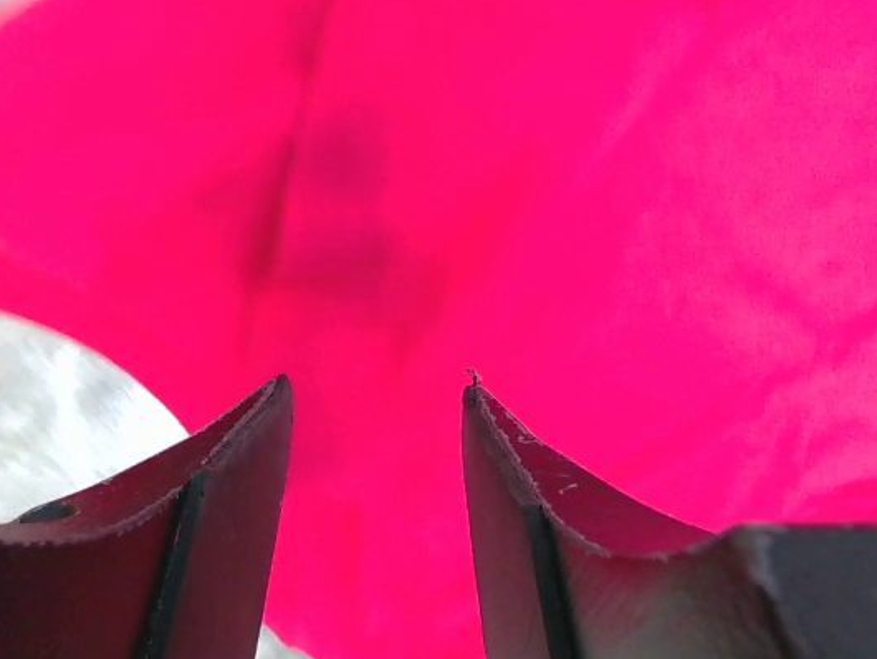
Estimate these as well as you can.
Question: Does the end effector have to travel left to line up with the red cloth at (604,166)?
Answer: Nope

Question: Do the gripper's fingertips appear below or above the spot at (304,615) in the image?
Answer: Above

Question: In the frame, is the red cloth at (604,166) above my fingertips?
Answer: Yep

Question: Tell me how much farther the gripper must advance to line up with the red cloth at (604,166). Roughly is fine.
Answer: 4 in

